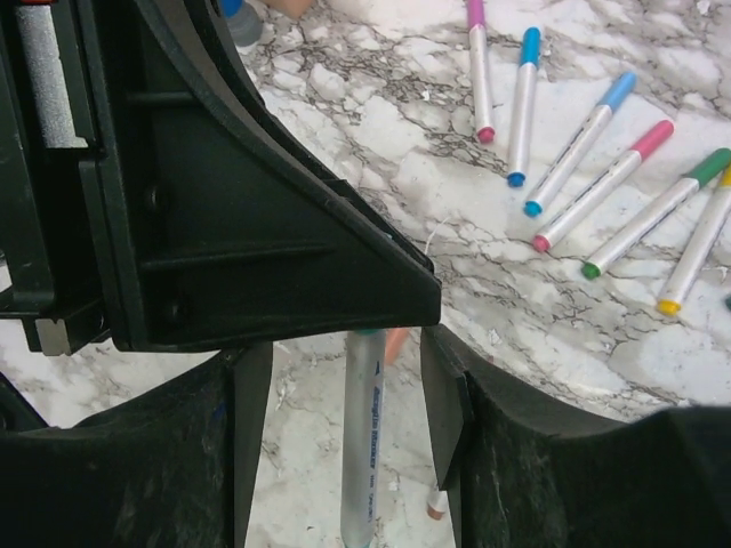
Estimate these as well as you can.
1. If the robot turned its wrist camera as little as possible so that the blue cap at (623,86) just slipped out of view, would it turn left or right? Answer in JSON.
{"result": "left"}
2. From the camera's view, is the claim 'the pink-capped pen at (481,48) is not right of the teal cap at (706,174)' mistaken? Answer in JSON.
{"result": "no"}
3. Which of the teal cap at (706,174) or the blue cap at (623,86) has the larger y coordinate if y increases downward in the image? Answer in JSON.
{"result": "the teal cap"}
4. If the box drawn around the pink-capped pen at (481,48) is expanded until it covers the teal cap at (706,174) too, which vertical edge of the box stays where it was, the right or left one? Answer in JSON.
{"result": "left"}
